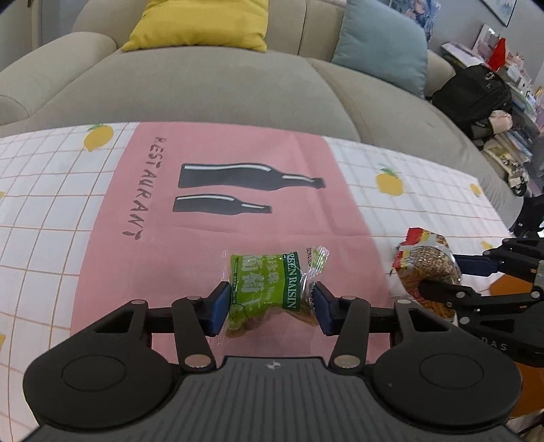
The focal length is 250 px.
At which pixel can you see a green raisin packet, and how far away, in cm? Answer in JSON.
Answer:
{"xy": [268, 287], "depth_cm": 14.3}

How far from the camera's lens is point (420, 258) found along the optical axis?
0.18 meters

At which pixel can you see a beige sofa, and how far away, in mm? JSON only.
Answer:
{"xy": [221, 88], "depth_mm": 424}

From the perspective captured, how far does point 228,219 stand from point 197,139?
0.473 feet

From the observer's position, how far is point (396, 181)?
36.5 centimetres

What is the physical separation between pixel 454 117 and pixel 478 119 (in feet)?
0.38

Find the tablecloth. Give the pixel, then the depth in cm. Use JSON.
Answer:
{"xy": [211, 245], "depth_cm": 21.8}

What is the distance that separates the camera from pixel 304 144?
1.185 feet

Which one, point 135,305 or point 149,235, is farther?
point 149,235

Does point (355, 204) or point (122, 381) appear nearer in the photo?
point (122, 381)

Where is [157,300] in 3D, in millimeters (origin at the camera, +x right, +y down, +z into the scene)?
(-89, 57, 174)

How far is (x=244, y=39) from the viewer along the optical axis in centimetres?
59.4

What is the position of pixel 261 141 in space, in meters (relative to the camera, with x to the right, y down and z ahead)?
(-0.016, -0.119, 0.341)

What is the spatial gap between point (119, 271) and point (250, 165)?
0.632 feet

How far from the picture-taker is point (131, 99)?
35.7cm

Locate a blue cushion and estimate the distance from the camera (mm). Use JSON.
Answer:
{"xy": [380, 47], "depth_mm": 751}

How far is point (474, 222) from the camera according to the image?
0.37m

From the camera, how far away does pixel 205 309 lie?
0.329 ft

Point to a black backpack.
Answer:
[476,95]

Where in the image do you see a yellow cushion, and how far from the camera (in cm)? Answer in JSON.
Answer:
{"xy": [201, 24], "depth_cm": 54.2}

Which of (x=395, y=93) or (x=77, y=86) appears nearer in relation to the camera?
(x=77, y=86)

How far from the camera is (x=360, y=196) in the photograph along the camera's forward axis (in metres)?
0.31

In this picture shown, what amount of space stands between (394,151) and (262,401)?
20.58 inches
